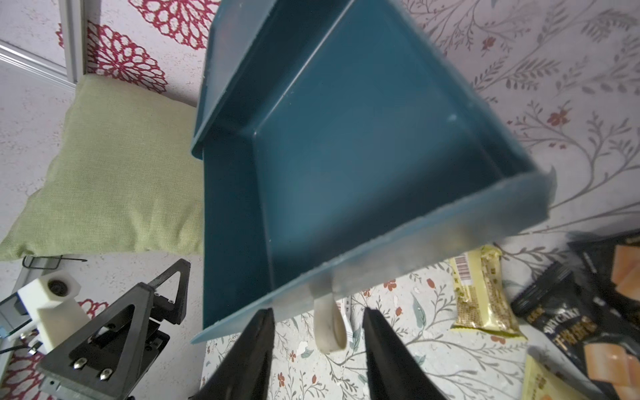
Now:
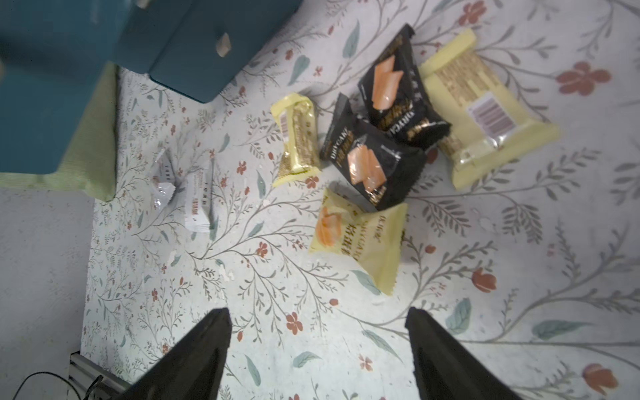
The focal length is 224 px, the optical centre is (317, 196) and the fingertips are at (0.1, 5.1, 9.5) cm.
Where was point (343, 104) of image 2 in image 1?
[562, 275]
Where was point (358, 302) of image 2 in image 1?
out of view
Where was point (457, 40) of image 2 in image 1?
out of view
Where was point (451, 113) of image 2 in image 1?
out of view
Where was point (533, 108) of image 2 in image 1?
out of view
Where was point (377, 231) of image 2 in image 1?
out of view
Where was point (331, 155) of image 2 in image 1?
[546, 328]
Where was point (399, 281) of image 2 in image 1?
out of view
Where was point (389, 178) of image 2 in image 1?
out of view
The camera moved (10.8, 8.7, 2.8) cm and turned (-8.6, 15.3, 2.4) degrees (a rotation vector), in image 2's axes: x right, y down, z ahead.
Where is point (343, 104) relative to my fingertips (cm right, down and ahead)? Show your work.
Match in image 1: (562, 275)
Lens distortion: small, but non-square pixels can throw off triangulation
Depth ≈ 17.6 cm
Right of the camera ≈ 2.1 cm
Down from the camera ≈ -6.7 cm
Offset = (right, down, depth) - fingertips = (2.1, -6.7, 17.6) - (0.1, 5.1, 9.5) = (2.0, -11.8, 8.1) cm
Would the fingertips close on that exact spot? no
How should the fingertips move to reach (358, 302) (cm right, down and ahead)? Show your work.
Match in image 1: out of view, so can't triangulate
Depth ≈ 17.8 cm
Right of the camera ≈ 3.3 cm
Down from the camera ≈ 7.9 cm
Offset = (right, down, depth) - fingertips = (3.3, 7.9, 17.8) - (0.1, 5.1, 9.5) = (3.2, 2.8, 8.3) cm
Would the fingertips close on that exact spot? no
